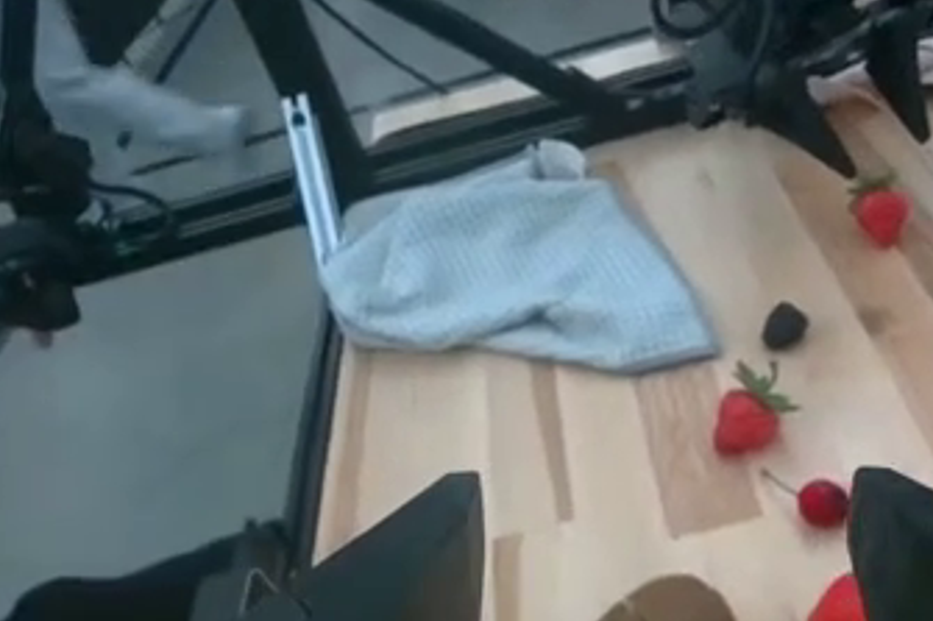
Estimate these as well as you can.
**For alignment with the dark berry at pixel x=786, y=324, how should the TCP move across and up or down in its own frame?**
To line the gripper up with the dark berry at pixel x=786, y=324 in its own frame, it should move 0.102 metres right and 0.108 metres down.

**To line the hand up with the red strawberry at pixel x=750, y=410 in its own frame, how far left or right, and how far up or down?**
It's 0.072 metres right and 0.131 metres down in the gripper's frame.

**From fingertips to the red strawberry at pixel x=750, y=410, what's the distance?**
About 0.350 metres.

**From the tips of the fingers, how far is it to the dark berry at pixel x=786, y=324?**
0.410 metres, roughly.

